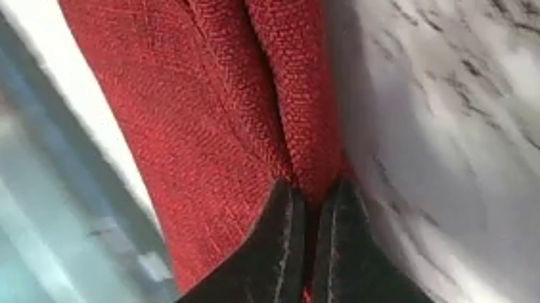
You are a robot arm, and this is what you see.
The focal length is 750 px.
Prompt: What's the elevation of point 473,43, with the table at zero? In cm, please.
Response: 0.0cm

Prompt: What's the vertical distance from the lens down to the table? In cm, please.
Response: 6.9cm

